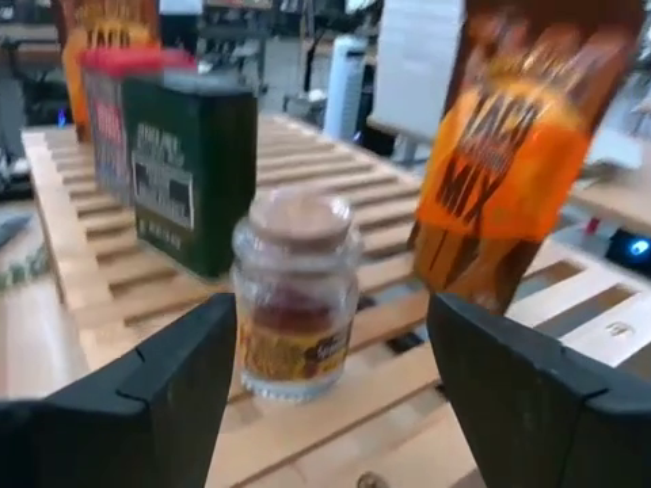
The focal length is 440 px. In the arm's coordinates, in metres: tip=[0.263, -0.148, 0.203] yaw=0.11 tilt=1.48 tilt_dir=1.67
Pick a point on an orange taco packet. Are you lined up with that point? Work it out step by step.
Orange taco packet: at (545, 49)
Spot straight below the gripper: (317, 435)
Offset right in the picture ≈ 0.074 m
Offset up in the picture ≈ 0.077 m
Picture right, in the arm's axes = (cos(yaw), sin(yaw)) = (cos(0.11), sin(0.11)) = (0.994, 0.110)
Picture up, in the arm's axes = (-sin(yaw), cos(yaw)) = (-0.110, 0.994)
Move = offset right × picture right + offset up × picture up = 0.074 × (0.994, 0.110) + 0.077 × (-0.110, 0.994) = (0.065, 0.085) m
Goal = tip + move = (0.263, -0.148) + (0.065, 0.085) = (0.328, -0.063) m
Length of the move = √(0.065² + 0.085²) = 0.107 m
Lined up (within 0.02 m)? 0.107 ≥ 0.02, so no
